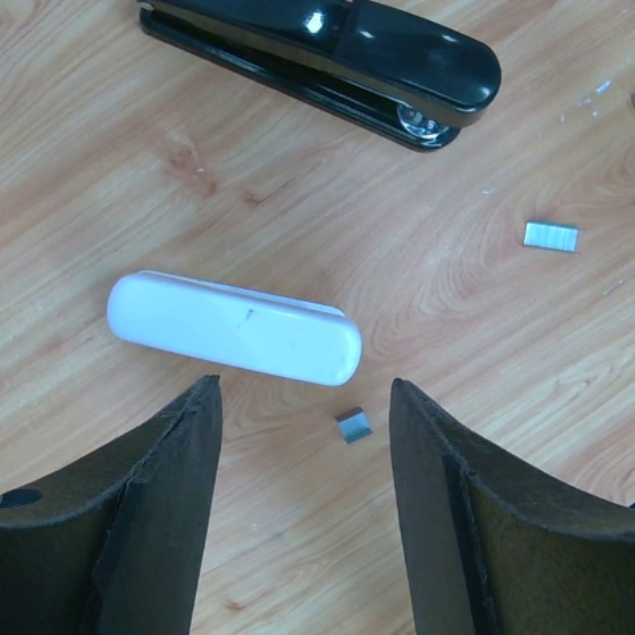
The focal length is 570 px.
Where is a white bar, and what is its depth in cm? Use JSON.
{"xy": [238, 327], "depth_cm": 22.8}
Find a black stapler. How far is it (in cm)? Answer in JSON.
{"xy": [355, 56], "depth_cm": 21.3}
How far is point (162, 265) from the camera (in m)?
0.266
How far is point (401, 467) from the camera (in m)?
0.129
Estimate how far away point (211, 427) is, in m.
0.129
